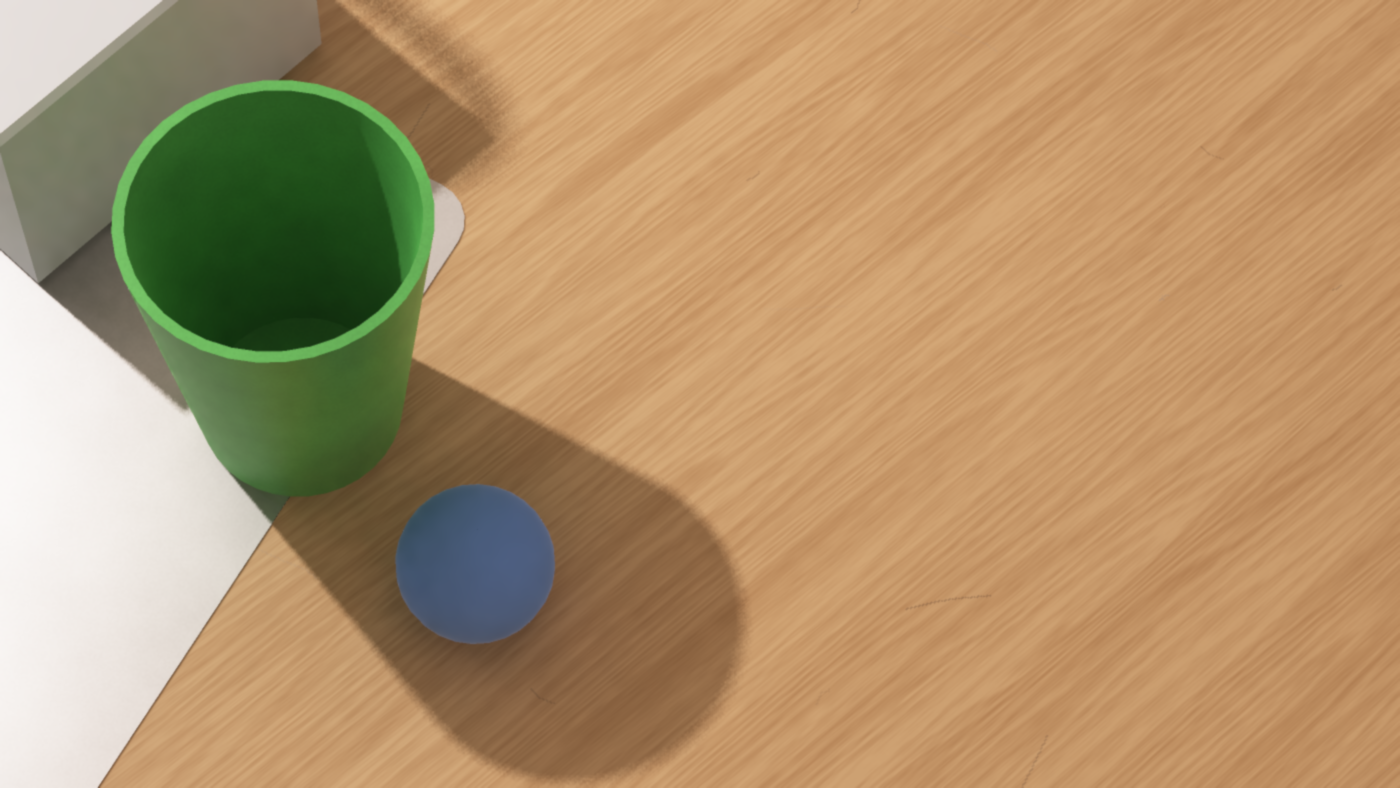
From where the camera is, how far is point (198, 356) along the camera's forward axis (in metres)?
0.832

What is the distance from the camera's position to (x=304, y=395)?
2.790 ft

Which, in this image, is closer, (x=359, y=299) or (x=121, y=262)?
(x=121, y=262)

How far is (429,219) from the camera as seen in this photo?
84.4 cm

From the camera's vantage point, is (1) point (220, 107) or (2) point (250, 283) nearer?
(1) point (220, 107)

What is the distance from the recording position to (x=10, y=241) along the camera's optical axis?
941mm

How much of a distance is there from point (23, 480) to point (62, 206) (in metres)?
0.077

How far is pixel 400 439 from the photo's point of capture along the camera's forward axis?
937 mm

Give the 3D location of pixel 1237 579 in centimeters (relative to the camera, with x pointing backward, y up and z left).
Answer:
(-92.9, -5.2, -14.9)

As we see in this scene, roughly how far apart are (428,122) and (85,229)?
105 mm

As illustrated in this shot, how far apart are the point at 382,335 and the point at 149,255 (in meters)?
0.072

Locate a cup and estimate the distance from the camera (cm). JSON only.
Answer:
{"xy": [281, 268], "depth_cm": 92.5}

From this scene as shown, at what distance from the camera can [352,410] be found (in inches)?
34.44

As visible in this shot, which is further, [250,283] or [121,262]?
[250,283]

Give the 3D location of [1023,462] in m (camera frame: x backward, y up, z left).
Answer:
(-0.942, -0.019, -0.091)

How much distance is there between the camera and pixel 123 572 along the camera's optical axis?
3.003 feet

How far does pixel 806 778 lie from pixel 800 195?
0.588ft

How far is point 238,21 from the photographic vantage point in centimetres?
93.9
